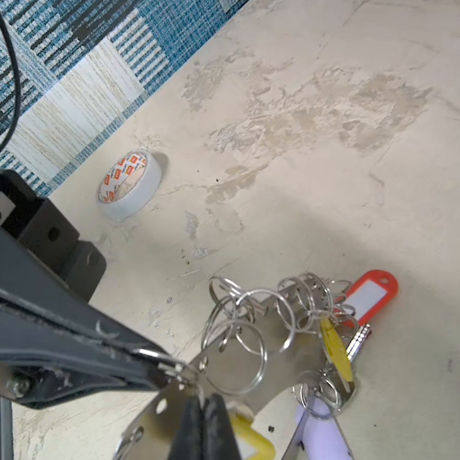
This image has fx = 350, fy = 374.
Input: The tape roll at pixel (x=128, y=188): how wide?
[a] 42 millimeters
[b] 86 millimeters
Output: [b]
